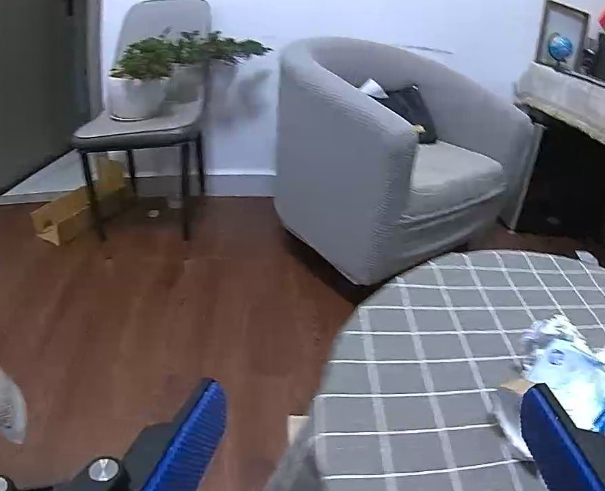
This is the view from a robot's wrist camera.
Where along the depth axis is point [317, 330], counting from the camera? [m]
approx. 1.089 m

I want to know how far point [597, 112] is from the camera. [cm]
approx. 108.3 cm

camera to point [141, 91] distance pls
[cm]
approx. 119.8 cm

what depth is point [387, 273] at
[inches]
approx. 43.3 in

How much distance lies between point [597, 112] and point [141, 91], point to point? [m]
approx. 1.467 m

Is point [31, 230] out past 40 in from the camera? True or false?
true

